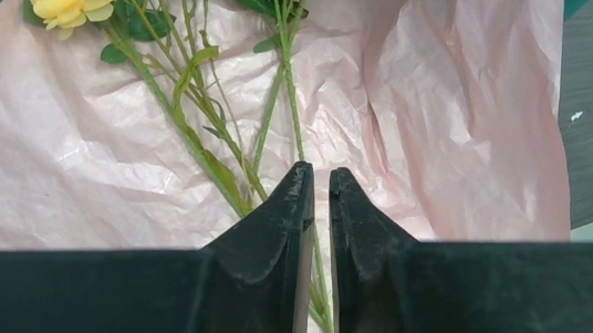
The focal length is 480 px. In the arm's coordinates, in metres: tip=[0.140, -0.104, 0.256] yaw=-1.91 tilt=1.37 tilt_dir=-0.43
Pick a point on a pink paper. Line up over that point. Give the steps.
Pink paper: pixel (31, 158)
Going straight down, the gripper lands at: (191, 288)
Error right in the image ≈ -0.125 m
Error up in the image ≈ 0.083 m
Image right, in the arm's axes = (cos(yaw), sin(yaw)) = (cos(-1.91), sin(-1.91)) = (-0.333, -0.943)
Image up, in the arm's axes = (-sin(yaw), cos(yaw)) = (0.943, -0.333)
Move = error right * image right + error up * image up = -0.125 * (-0.333, -0.943) + 0.083 * (0.943, -0.333) = (0.120, 0.090) m
Target = tip + move = (0.140, -0.104) + (0.120, 0.090) = (0.260, -0.014) m
Length of the move = sqrt(0.120^2 + 0.090^2) = 0.150 m
Lined up before moving (within 0.02 m)? 0.150 >= 0.02, so no
